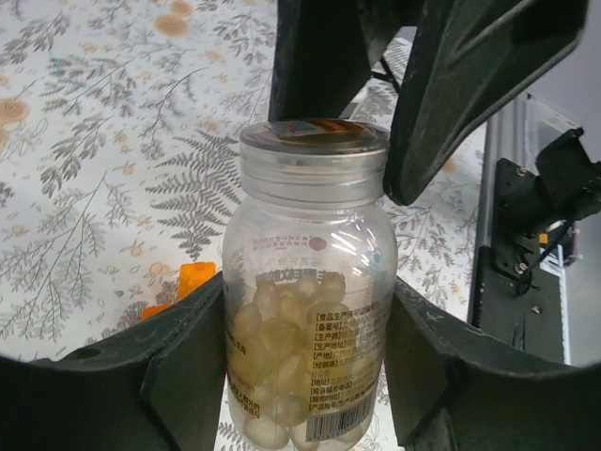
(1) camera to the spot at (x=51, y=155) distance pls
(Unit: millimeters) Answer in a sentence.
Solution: Looking through the camera, the spot at (x=51, y=155) is about 389 mm away.
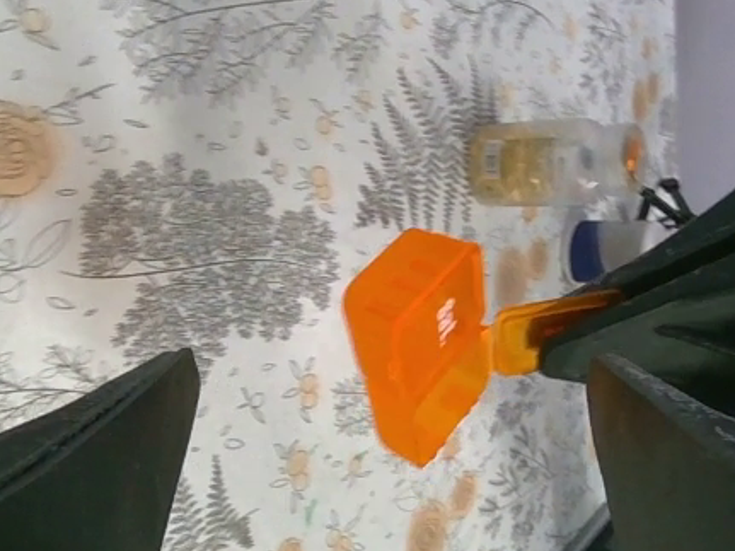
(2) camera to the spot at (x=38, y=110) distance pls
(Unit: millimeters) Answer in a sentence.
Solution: Looking through the camera, the spot at (x=38, y=110) is about 241 mm away.
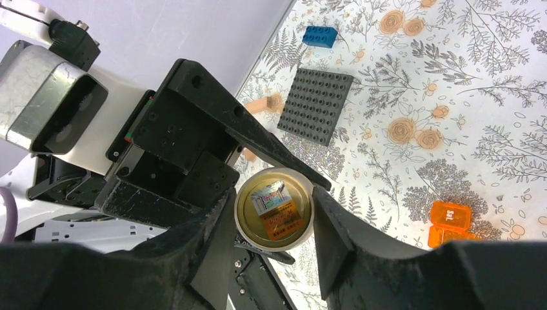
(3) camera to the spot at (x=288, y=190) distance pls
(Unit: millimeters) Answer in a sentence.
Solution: Looking through the camera, the spot at (x=288, y=190) is about 143 mm away.
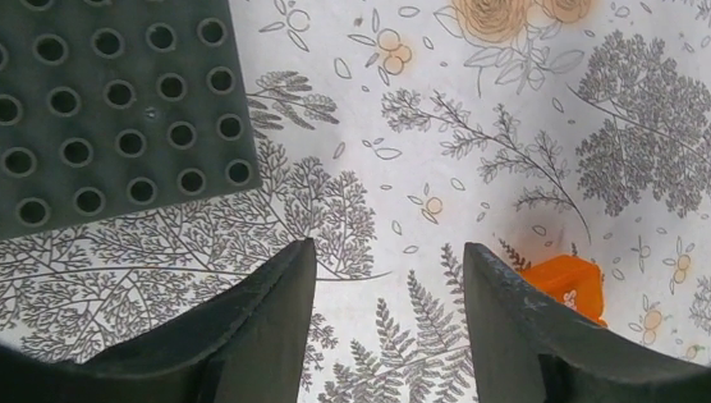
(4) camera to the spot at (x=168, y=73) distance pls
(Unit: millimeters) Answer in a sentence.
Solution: Looking through the camera, the spot at (x=168, y=73) is about 184 mm away.
